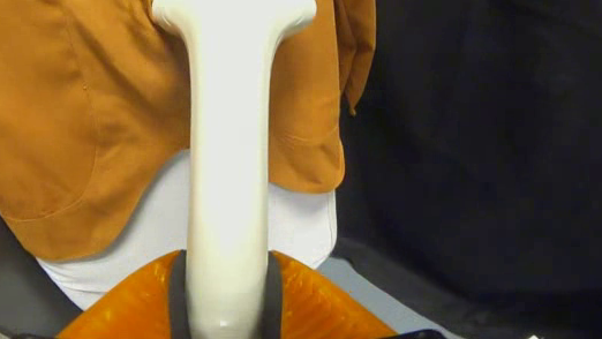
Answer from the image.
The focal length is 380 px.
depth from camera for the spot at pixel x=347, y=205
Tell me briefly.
Estimated at 1126 mm.
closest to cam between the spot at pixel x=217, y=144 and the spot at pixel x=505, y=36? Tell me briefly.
The nearer one is the spot at pixel x=217, y=144.
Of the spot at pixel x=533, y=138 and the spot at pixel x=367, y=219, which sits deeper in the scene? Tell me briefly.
I think the spot at pixel x=367, y=219.
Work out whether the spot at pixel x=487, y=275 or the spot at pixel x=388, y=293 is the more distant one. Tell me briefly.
The spot at pixel x=388, y=293 lies farther out.
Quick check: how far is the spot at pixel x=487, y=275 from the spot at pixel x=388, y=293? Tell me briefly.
It's about 307 mm.
